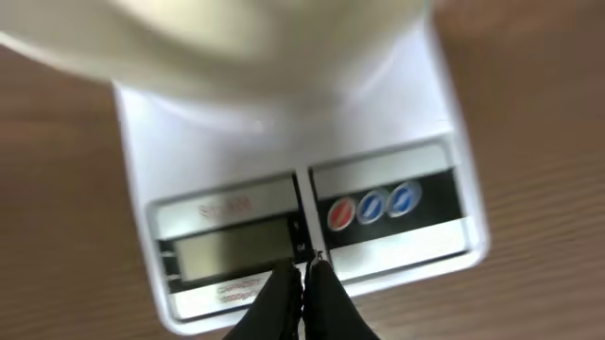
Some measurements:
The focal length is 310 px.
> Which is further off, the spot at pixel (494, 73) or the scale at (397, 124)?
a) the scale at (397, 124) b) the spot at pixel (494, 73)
b
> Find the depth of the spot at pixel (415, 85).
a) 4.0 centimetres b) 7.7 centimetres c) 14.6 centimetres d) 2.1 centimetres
c
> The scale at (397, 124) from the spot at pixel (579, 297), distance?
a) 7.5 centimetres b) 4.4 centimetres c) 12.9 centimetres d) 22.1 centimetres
c
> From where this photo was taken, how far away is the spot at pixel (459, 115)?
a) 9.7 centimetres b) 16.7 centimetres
b
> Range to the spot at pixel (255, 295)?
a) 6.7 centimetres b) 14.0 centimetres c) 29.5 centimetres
b
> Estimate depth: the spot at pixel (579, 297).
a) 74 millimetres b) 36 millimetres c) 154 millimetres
c
